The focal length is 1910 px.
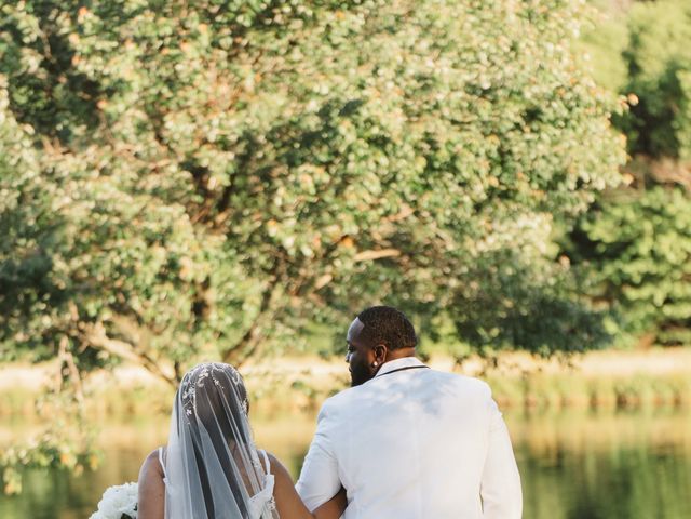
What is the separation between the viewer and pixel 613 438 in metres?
36.1

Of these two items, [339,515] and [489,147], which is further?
[489,147]

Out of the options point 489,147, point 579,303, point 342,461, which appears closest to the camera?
point 342,461

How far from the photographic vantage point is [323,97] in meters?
13.8

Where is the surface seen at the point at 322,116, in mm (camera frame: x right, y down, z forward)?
(-169, -1039, 13893)

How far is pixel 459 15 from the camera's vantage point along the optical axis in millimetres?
14585

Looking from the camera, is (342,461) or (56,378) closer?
(342,461)

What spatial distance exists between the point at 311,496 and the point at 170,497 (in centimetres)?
43

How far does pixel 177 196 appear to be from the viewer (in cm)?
1479

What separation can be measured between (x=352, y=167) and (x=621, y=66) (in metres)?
39.1

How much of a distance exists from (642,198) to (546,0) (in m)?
36.6

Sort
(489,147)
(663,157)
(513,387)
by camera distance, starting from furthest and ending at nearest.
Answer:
(663,157) → (513,387) → (489,147)

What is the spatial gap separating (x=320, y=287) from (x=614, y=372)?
2876 cm

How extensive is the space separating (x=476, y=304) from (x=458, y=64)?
9.16 ft

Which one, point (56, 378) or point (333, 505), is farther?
point (56, 378)

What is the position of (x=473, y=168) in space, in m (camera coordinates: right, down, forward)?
(0.96, -0.69, 14.39)

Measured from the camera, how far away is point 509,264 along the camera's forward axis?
1578cm

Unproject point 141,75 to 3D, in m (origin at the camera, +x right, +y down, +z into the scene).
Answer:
(-1.50, -1.36, 14.09)

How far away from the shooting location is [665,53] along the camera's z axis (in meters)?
51.9

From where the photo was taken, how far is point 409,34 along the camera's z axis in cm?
1426

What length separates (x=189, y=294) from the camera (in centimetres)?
1450

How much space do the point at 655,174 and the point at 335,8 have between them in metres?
39.6

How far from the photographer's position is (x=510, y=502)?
5832 mm
